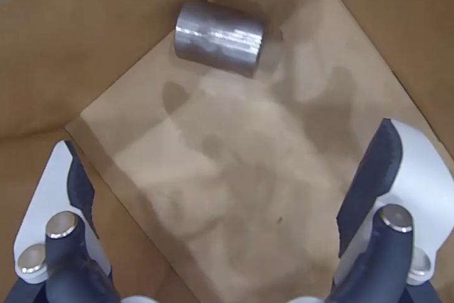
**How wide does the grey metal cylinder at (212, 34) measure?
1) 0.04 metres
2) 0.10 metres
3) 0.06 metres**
1

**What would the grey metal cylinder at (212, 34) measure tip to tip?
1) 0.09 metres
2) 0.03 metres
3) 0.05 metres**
3

